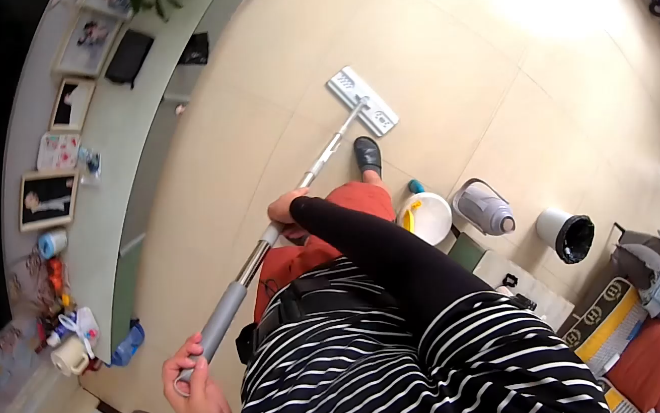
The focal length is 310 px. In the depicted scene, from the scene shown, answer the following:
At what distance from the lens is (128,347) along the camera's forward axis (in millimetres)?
1288

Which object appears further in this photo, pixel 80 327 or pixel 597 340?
pixel 597 340

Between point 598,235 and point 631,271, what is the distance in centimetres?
35.1

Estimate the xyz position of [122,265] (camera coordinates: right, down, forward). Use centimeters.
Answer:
(-86.1, 20.2, 105.2)

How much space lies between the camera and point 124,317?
1191mm

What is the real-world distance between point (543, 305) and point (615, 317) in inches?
24.33

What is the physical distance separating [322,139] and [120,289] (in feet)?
3.562

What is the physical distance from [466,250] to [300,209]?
2.691 ft

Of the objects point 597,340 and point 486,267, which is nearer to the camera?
point 486,267

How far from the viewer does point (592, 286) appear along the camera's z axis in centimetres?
127.8

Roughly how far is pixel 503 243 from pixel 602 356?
38.08 inches

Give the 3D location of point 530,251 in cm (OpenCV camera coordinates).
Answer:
(106.4, 20.6, 139.1)

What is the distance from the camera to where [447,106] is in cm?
122.4

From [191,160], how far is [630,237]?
2382mm

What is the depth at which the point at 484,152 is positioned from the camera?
128.4cm

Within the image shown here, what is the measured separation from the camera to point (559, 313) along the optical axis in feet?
3.404

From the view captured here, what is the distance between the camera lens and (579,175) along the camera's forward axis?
1.278m

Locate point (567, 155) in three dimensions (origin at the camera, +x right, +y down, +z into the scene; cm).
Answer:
(122.8, -32.7, 126.2)

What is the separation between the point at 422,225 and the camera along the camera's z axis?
3.776 feet

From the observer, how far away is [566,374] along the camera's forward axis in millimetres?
130
